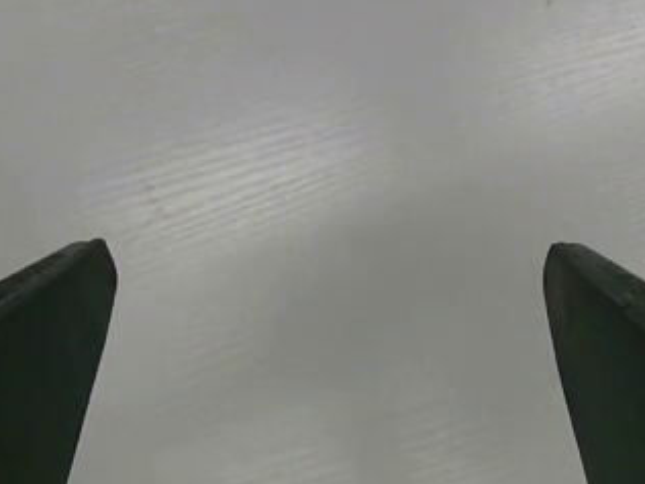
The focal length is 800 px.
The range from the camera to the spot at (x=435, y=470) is 34.0 centimeters.
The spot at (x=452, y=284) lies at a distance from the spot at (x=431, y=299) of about 1.0 centimeters.
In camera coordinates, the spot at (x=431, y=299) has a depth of 33.5 centimeters.
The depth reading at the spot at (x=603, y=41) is 32.8 centimeters.
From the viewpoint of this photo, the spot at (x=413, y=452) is 34.0 centimeters away.
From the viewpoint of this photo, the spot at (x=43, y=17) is 33.3 centimeters away.
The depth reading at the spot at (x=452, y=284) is 33.5 centimeters.
